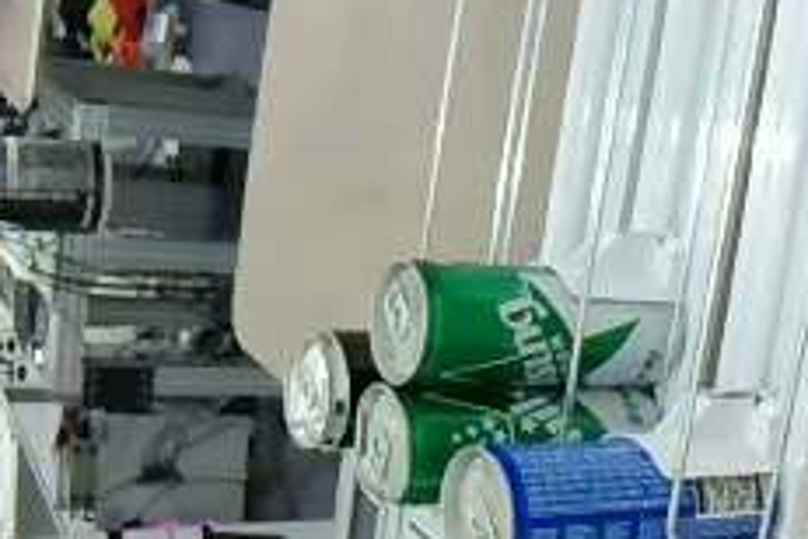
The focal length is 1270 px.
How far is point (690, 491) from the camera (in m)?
0.49
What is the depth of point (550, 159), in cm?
68.6
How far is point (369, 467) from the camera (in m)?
0.54
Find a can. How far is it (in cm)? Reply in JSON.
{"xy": [533, 512], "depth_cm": 44.9}
